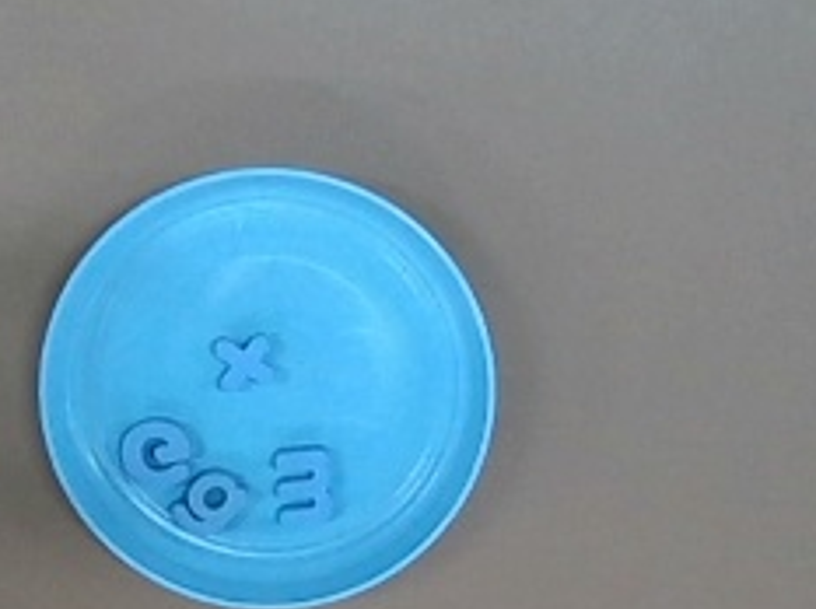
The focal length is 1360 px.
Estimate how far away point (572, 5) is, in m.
0.56
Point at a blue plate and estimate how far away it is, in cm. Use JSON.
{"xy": [264, 348], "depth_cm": 59.8}
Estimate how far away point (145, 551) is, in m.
0.61
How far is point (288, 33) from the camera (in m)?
0.57
